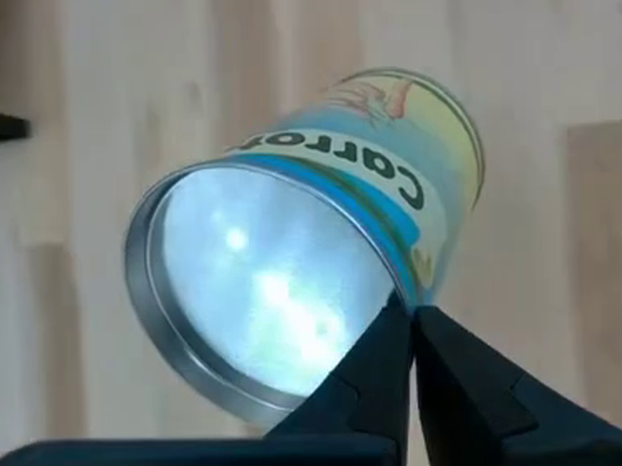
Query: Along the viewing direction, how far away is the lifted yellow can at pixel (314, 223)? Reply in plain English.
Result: The camera is 0.120 metres from the lifted yellow can at pixel (314, 223).
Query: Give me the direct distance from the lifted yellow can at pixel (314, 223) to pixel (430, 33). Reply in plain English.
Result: Straight line: 0.178 metres.
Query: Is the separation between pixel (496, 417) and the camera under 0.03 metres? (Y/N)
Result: N
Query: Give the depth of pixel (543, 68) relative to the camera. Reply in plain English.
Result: It's about 0.242 metres away.
